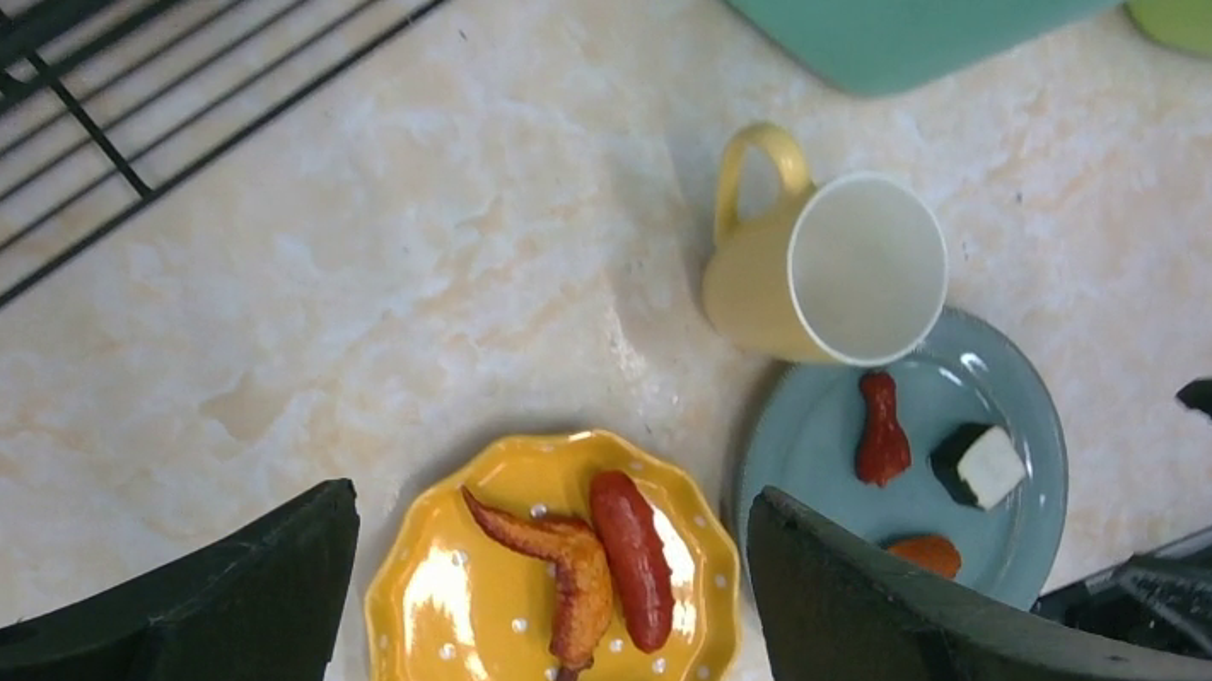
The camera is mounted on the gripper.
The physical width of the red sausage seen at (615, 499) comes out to 3 cm.
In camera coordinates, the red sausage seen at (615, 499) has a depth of 36 cm.
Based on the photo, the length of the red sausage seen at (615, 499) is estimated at 9 cm.
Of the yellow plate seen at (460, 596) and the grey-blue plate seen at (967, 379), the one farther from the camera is the grey-blue plate.
